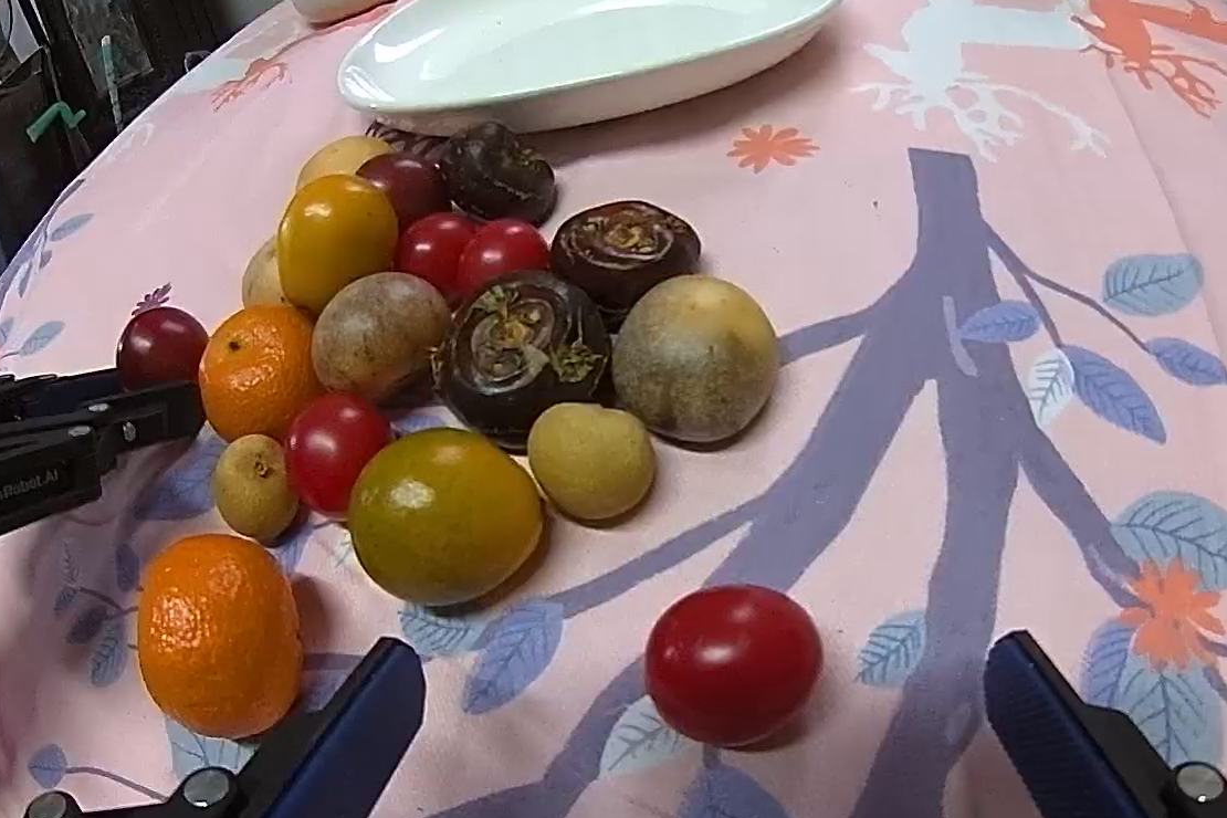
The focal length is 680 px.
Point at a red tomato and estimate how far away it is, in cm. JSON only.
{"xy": [732, 664], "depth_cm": 11.1}
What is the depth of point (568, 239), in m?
0.18
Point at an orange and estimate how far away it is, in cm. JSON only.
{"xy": [218, 632], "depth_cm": 10.9}
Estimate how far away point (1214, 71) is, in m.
0.24
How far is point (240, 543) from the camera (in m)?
0.12
